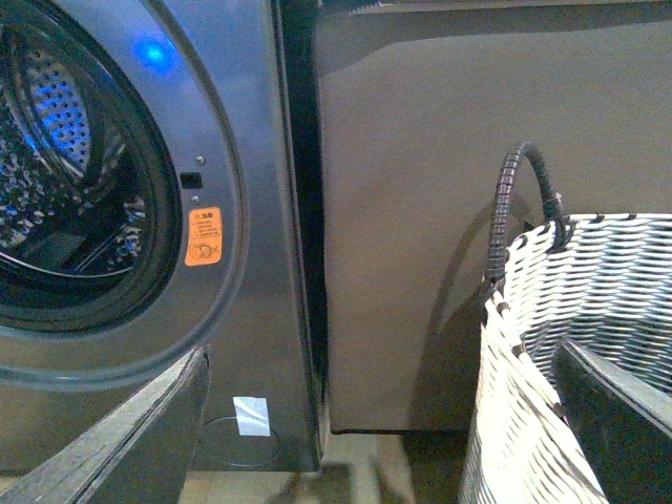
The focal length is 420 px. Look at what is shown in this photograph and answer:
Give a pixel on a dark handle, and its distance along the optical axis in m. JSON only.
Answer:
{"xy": [503, 205], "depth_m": 0.269}

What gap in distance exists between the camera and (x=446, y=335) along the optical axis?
0.468 metres

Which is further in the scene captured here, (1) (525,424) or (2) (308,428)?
(2) (308,428)

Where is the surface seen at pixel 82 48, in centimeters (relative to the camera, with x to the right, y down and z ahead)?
(-19.8, -16.2, 32.2)

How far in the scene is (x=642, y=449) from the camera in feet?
0.242

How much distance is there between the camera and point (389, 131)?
359 millimetres

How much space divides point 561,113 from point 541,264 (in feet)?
0.419

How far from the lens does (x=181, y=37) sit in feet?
1.018

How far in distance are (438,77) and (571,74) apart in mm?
104

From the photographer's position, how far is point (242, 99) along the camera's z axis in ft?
1.087

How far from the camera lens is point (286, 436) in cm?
54.0

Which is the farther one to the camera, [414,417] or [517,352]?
[414,417]

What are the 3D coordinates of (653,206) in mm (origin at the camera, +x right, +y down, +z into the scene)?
(289, -47, 378)

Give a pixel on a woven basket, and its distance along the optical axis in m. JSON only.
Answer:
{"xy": [588, 305], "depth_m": 0.427}

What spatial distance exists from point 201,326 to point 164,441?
1.291ft

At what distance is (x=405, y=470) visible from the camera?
22.81 inches

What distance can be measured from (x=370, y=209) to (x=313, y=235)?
7.0 centimetres

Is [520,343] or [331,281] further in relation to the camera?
[331,281]

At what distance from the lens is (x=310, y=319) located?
467 millimetres
